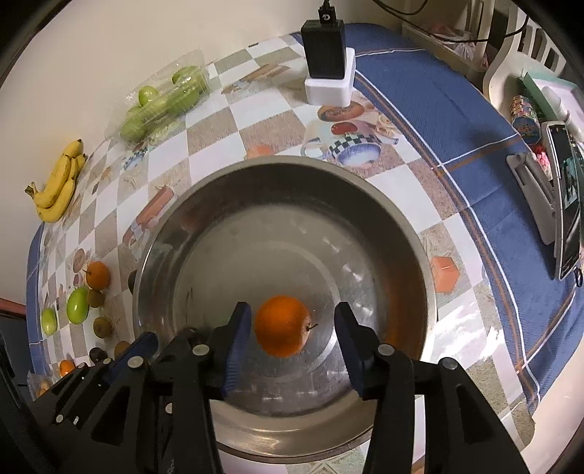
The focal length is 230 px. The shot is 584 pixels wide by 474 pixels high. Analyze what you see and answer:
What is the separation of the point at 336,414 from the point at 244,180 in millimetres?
199

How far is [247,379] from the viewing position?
0.518 ft

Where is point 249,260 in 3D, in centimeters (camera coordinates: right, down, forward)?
(-3.4, 0.8, 18.2)

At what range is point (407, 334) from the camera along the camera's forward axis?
129mm

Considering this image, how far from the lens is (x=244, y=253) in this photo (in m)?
0.184

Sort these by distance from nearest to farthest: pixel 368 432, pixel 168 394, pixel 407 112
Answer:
pixel 168 394 → pixel 368 432 → pixel 407 112

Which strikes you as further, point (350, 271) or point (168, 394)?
point (350, 271)

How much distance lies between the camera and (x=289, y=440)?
0.397 feet

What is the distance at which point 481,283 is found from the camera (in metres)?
0.135

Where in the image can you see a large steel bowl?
(277,182)

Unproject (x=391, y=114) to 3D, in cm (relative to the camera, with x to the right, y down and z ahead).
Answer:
(10.9, -14.9, 19.2)

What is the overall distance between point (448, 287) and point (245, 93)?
0.320 m

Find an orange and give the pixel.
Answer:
[283,325]

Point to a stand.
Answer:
(536, 199)

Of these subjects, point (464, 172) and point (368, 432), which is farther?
point (464, 172)

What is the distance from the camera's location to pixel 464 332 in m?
0.130

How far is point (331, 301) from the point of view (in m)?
0.161

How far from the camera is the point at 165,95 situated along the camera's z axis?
211 mm

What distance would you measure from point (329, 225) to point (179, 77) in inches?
13.94

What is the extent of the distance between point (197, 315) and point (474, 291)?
23.7cm
